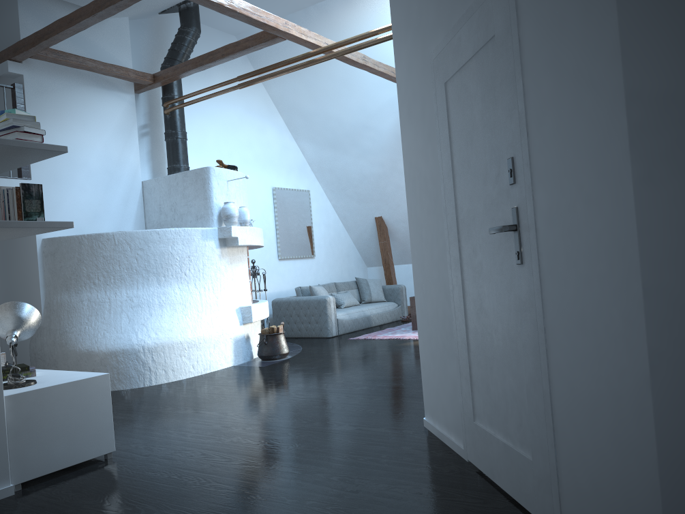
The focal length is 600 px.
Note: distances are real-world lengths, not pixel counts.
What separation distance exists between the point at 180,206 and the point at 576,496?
6.07 m

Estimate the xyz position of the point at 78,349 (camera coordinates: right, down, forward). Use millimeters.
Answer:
(-2639, 922, 6024)

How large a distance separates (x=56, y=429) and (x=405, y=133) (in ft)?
8.62

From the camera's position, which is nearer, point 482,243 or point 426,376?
point 482,243

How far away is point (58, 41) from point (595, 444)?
241 inches

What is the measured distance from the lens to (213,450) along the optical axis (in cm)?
359

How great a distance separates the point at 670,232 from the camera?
1.54 m

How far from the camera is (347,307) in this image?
9849mm

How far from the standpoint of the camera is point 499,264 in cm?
248

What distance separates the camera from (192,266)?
668 centimetres

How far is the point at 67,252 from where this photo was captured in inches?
252

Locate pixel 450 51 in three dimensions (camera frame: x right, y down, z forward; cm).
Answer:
(50, -95, 281)

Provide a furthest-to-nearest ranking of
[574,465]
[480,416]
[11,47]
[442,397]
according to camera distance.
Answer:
[11,47] > [442,397] > [480,416] > [574,465]

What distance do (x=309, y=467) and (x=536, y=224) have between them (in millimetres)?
1800

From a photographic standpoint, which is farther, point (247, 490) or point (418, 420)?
point (418, 420)

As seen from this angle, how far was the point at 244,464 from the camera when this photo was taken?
3.29m

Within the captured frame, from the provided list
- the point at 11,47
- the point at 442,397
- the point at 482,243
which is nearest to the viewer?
the point at 482,243

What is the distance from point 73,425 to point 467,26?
296 cm

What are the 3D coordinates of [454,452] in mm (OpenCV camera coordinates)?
(593, 1034, 3188)

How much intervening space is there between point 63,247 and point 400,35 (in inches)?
177

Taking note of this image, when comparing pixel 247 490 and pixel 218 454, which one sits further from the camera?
pixel 218 454

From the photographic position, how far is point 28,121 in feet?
11.3

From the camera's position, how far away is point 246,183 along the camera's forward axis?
25.7ft
